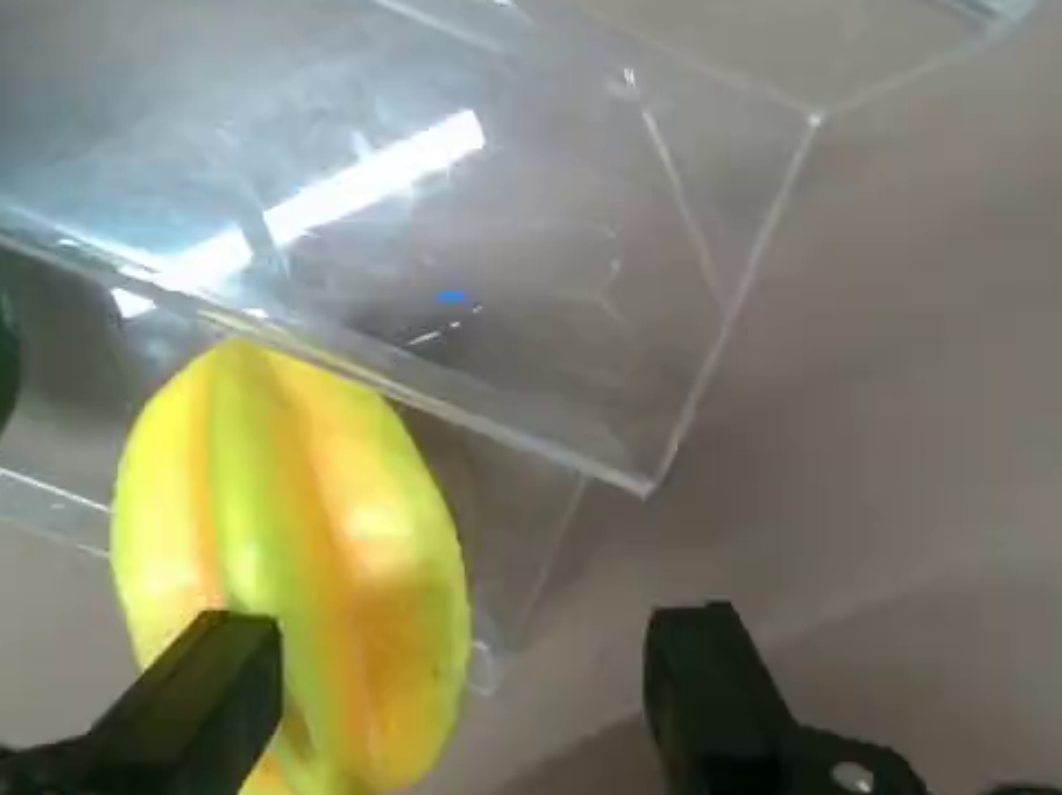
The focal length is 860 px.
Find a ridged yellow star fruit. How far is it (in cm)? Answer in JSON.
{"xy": [278, 494], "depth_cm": 16.9}
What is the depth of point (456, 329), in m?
0.250
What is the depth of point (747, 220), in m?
0.249
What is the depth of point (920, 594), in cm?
26.7
